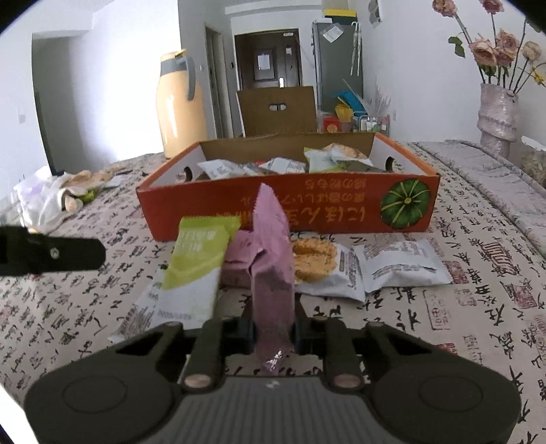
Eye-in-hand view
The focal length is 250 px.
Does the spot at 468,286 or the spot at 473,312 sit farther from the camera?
spot at 468,286
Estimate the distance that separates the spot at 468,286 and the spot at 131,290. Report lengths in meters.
0.315
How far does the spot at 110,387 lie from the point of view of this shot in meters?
0.045
